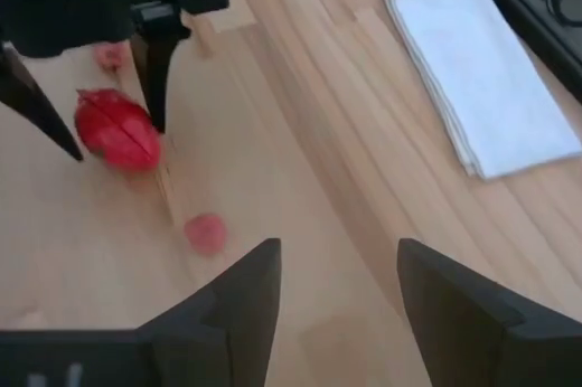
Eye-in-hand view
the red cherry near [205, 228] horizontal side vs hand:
left
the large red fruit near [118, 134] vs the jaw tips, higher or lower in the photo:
higher
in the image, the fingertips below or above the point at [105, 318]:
above
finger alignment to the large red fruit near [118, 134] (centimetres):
left: 13, up: 1
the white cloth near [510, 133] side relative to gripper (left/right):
right
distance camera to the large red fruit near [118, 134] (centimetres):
23
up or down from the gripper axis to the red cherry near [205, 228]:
down
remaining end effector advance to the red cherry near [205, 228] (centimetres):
13
